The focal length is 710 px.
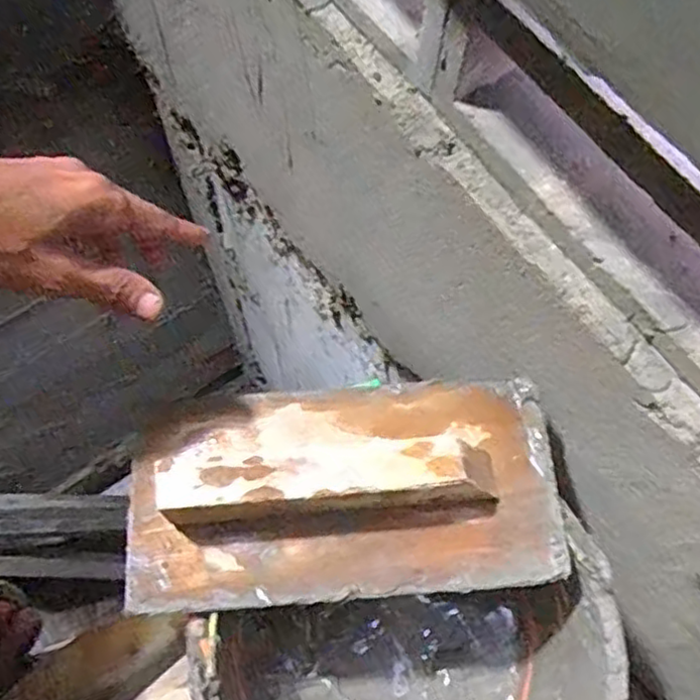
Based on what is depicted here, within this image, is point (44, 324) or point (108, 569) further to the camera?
point (108, 569)

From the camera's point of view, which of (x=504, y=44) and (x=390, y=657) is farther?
(x=390, y=657)

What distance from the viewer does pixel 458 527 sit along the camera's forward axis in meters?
0.497

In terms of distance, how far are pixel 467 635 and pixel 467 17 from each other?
0.488 meters

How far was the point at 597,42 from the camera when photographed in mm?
466

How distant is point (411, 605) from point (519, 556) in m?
0.169

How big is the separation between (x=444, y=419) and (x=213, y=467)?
17.6 cm

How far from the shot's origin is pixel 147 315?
1.395ft

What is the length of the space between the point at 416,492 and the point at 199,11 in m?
0.623

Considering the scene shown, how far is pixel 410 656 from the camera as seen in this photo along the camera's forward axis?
0.609m

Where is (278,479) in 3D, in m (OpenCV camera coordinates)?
(-0.045, 0.083, 0.452)

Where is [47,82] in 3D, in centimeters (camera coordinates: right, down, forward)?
(-42.2, -37.4, 98.9)

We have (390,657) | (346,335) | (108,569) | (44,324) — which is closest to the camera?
(44,324)

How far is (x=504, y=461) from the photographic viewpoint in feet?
1.705

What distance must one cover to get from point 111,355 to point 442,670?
1.274 ft

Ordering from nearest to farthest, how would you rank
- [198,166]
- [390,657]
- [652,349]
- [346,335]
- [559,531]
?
[652,349] < [559,531] < [390,657] < [346,335] < [198,166]

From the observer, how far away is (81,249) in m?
0.385

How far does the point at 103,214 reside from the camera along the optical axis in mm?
388

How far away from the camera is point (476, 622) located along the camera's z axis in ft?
2.030

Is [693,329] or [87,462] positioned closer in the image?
[693,329]

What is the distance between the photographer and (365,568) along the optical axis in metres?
0.480

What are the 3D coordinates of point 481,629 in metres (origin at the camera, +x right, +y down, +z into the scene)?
(0.115, 0.244, 0.617)
